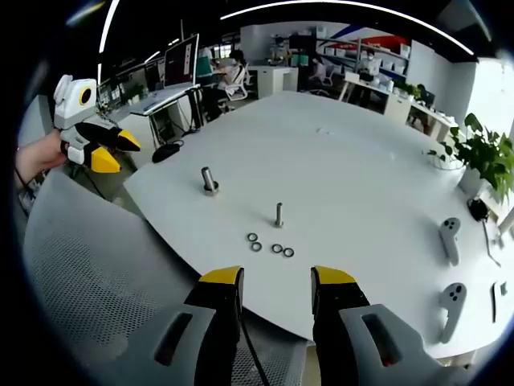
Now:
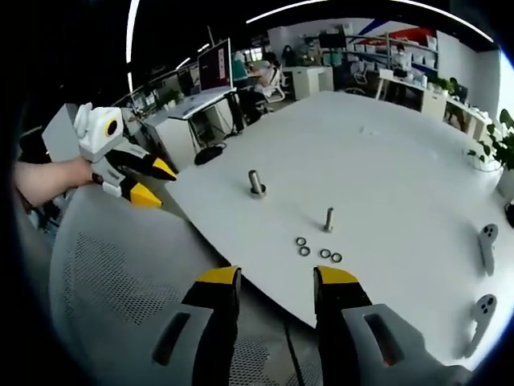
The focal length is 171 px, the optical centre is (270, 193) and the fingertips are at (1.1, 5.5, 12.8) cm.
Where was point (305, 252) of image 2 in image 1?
[257, 248]
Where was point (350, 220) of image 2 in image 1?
[302, 216]
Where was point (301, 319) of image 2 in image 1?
[264, 317]
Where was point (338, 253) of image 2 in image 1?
[290, 248]
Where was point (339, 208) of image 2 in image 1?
[290, 204]
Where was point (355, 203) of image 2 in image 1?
[307, 199]
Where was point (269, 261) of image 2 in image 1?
[222, 258]
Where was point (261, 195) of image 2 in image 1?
[214, 191]
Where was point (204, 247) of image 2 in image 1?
[159, 245]
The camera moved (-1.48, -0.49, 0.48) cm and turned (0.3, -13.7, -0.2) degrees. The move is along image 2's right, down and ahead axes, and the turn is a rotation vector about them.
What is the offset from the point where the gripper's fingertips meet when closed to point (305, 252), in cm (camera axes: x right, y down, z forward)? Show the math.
Match in image 1: (257, 248)
Lens distortion: small
Without the rotation = (257, 248) rotated by (-0.3, 13.7, 0.2) degrees = (298, 250)
Disparity in x = 298 - 305 = -7 px, too small to triangulate
Depth by eye ≈ 26.8 cm
Right of the camera ≈ 5.9 cm
Down from the camera ≈ 9.9 cm
Offset = (right, down, depth) - fingertips = (5.9, 9.9, 26.8) - (1.1, 5.5, 12.8) = (4.8, 4.4, 14.0) cm
Between the fingers? no
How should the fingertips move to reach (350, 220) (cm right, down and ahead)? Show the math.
Match in image 1: (302, 216)
Lens distortion: small
Without the rotation = (302, 216) rotated by (-0.3, 13.7, 0.2) degrees = (347, 219)
Disparity in x = 347 - 350 = -3 px, too small to triangulate
Depth by eye ≈ 29.2 cm
Right of the camera ≈ 15.0 cm
Down from the camera ≈ 5.1 cm
Offset = (right, down, depth) - fingertips = (15.0, 5.1, 29.2) - (1.1, 5.5, 12.8) = (13.9, -0.4, 16.4) cm
Between the fingers? no
